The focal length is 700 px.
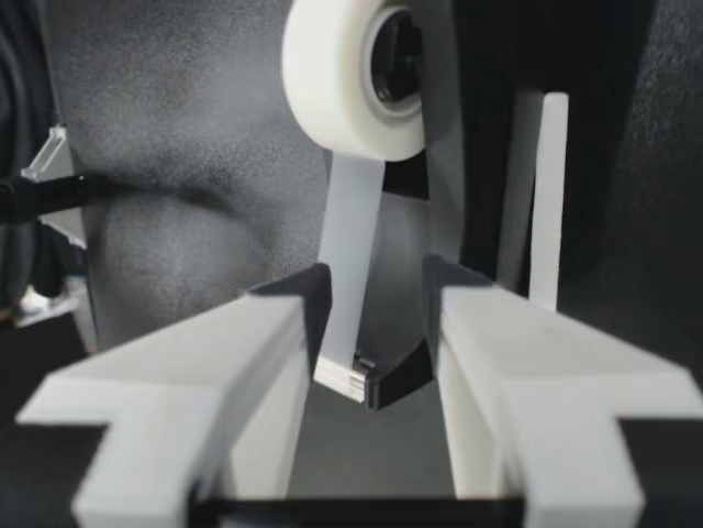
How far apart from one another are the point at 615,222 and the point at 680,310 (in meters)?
0.029

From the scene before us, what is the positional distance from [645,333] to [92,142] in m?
0.305

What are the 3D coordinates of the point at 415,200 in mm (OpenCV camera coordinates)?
(18, -20, 189)

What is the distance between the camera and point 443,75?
0.549 ft

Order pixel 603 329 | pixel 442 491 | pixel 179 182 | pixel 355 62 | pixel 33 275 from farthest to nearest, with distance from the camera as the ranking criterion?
pixel 33 275, pixel 179 182, pixel 442 491, pixel 603 329, pixel 355 62

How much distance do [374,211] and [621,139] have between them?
0.221 feet

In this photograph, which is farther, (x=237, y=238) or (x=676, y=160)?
(x=237, y=238)

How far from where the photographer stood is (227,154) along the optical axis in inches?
11.90

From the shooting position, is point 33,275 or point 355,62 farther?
point 33,275

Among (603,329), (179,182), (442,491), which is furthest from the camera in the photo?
(179,182)

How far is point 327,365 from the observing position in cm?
19.6

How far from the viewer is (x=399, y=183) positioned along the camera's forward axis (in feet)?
0.628

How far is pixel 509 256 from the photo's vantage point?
200 mm

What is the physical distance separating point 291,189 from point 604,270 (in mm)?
130

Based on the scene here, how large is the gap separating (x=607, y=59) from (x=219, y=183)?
183 mm

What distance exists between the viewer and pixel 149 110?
0.335m

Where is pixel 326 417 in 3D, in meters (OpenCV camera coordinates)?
(-0.009, 0.063, 0.309)

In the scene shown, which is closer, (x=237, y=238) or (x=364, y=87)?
(x=364, y=87)

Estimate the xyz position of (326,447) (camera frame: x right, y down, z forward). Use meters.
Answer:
(-0.010, 0.078, 0.316)

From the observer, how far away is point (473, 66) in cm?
16.7

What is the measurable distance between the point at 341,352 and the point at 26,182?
274mm

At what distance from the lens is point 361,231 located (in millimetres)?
190

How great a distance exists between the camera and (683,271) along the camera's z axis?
7.13 inches
